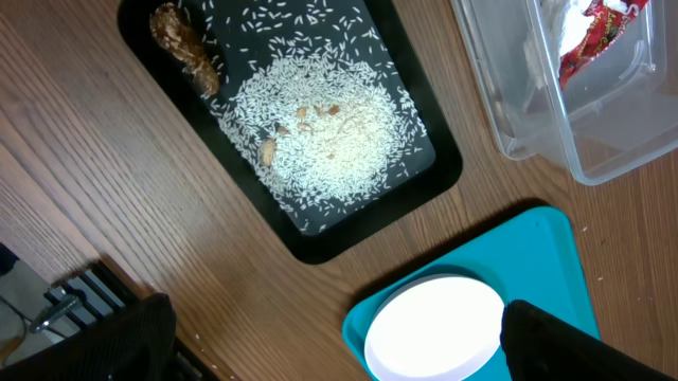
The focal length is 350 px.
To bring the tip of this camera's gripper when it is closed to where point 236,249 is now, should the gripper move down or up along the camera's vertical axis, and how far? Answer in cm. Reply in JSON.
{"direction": "down", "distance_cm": 2.7}

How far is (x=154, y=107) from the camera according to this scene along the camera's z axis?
0.30 meters

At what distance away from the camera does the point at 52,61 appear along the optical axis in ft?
0.89

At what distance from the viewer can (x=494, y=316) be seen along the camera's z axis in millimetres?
446

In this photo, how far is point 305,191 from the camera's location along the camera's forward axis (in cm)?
34.8

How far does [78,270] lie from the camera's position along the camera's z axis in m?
0.34

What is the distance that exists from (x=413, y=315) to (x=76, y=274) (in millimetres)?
375

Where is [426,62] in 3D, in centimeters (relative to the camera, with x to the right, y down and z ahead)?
(7.9, -12.1, 32.0)

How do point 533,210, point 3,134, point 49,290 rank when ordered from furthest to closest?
point 533,210
point 49,290
point 3,134

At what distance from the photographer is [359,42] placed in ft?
0.99

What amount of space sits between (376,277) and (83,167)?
0.32 metres

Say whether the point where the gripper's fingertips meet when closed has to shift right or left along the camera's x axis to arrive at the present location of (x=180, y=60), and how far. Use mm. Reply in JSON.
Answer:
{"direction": "left", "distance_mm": 125}

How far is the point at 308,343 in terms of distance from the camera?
42.9 centimetres

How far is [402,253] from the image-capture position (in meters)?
0.40

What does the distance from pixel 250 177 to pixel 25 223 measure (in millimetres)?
210

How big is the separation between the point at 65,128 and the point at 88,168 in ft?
0.12

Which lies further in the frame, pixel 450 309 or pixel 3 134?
pixel 450 309

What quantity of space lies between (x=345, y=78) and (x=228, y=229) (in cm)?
18.9

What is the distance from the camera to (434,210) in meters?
0.39

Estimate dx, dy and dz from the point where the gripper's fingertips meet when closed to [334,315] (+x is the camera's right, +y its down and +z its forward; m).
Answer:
(-0.008, 0.118, 0.325)

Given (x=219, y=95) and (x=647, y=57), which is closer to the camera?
(x=219, y=95)

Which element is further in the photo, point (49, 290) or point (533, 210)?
point (533, 210)

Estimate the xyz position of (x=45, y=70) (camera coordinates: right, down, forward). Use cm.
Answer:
(-23.7, -9.7, 27.3)

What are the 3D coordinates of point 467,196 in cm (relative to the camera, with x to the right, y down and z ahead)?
(14.2, 0.5, 38.6)

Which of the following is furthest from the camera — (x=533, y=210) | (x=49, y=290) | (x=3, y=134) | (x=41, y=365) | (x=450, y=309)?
(x=450, y=309)

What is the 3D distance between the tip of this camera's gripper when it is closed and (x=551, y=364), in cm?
5.2

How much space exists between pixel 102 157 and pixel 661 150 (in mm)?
475
